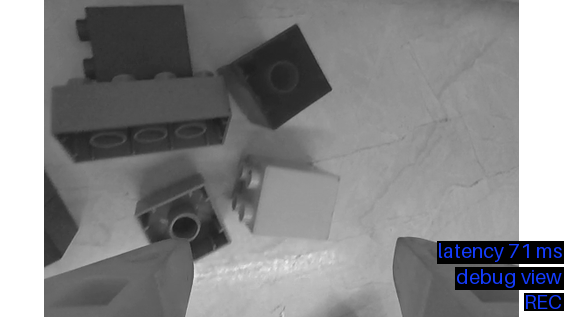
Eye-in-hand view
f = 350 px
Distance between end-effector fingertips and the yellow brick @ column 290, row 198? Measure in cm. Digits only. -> 6.4
